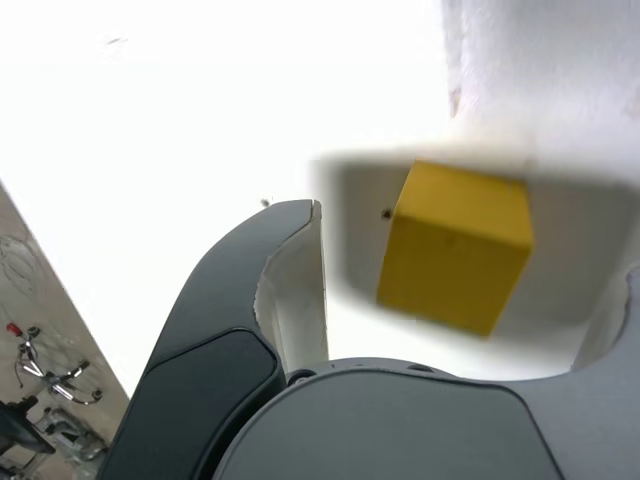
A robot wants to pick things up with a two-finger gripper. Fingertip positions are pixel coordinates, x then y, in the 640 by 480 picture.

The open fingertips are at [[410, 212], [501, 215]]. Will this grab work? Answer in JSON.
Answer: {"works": false, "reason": "too_narrow"}

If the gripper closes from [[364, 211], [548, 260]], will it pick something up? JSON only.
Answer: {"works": true}

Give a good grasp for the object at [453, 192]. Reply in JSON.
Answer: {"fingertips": [[371, 206], [541, 256]]}

